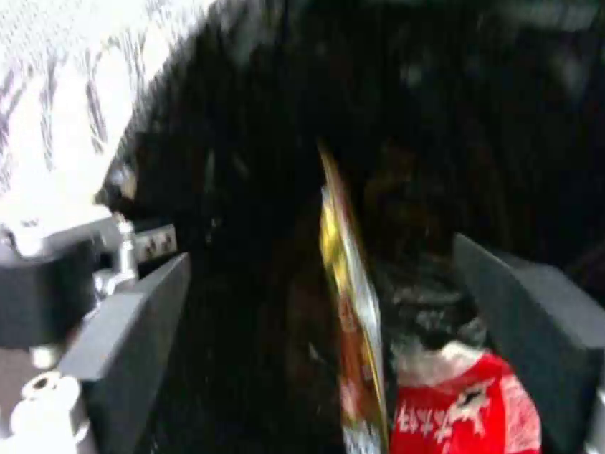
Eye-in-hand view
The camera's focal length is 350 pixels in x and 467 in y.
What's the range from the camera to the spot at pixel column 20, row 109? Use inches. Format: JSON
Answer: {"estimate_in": 14.5}
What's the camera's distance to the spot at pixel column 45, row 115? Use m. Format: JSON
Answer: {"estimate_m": 0.376}
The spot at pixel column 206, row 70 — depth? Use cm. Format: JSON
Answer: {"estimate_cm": 20.1}
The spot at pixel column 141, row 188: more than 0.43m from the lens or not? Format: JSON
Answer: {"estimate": false}
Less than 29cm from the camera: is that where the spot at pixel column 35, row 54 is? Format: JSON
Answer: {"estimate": false}
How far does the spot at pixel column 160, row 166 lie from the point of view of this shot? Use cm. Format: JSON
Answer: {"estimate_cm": 20.9}
